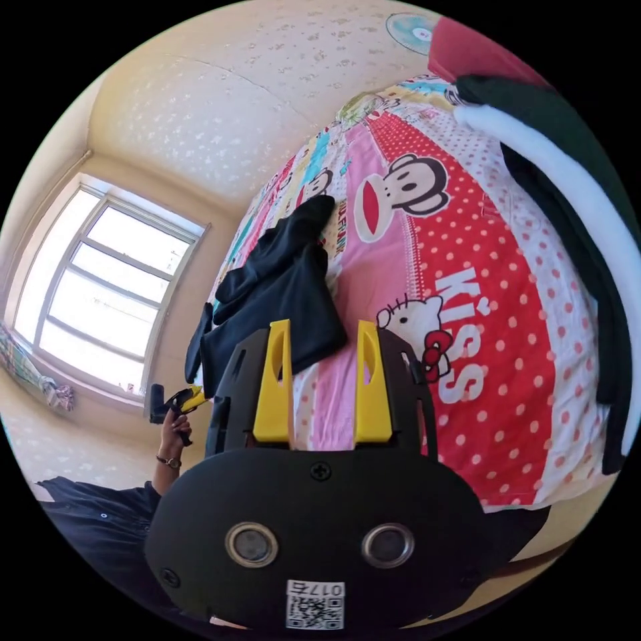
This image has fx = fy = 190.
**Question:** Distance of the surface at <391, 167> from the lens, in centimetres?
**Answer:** Approx. 29 centimetres.

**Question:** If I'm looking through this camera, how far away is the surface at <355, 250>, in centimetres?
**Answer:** Approx. 28 centimetres.

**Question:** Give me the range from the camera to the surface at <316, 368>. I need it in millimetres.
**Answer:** Approx. 244 millimetres.

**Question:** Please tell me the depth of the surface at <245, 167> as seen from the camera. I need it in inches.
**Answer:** Approx. 51 inches.

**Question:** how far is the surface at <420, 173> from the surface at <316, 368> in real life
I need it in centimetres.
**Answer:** Approx. 36 centimetres.

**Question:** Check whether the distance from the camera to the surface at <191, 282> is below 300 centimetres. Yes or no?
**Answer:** Yes.

